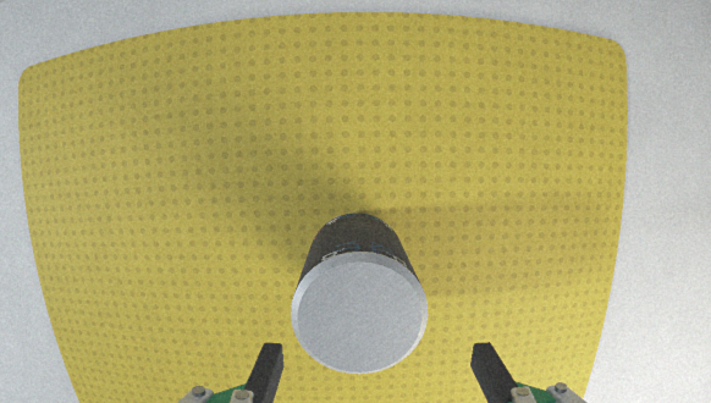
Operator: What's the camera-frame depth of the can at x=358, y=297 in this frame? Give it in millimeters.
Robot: 193
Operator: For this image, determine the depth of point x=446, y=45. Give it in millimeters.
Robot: 277
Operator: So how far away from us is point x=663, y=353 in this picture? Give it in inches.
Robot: 13
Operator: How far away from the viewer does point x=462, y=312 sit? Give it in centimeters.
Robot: 31
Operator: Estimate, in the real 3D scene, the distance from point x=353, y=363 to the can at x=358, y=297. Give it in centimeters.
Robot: 4
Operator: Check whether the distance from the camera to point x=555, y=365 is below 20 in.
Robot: Yes
